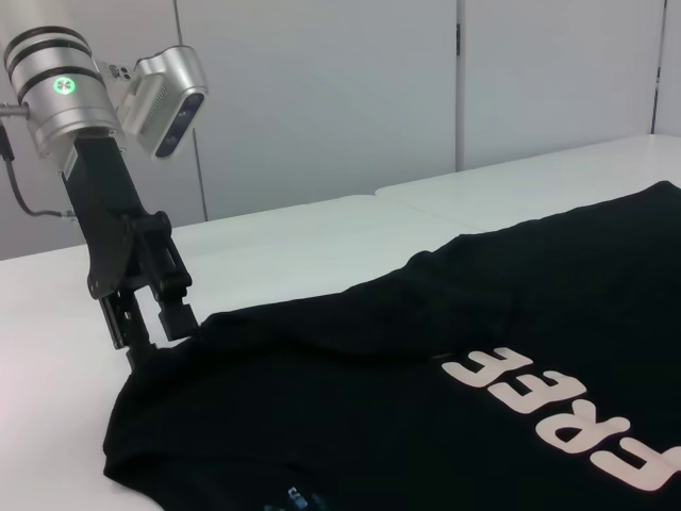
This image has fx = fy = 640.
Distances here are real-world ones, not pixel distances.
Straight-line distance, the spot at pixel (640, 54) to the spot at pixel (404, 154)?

Roughly 17.5 inches.

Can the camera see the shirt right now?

Yes

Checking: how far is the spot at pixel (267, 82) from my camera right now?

The camera is 35.9 inches from the spot at pixel (267, 82).

